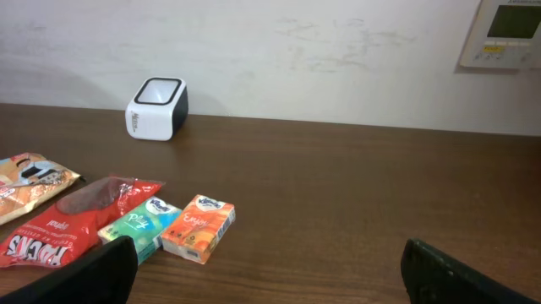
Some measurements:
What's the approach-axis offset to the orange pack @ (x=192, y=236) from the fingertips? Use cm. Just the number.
14.8

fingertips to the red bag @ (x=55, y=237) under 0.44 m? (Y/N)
Y

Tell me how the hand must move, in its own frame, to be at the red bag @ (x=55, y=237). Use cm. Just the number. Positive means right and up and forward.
[-21.2, -11.9, 13.6]

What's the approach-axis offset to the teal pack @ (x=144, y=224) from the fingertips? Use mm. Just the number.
159

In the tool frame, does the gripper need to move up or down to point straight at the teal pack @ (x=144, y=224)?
down

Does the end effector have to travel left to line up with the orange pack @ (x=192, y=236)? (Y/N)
Y

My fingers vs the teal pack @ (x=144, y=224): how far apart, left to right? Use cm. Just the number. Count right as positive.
-13.3

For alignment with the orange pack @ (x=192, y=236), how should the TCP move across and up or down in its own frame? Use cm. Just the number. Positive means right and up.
[-7.9, -12.6]

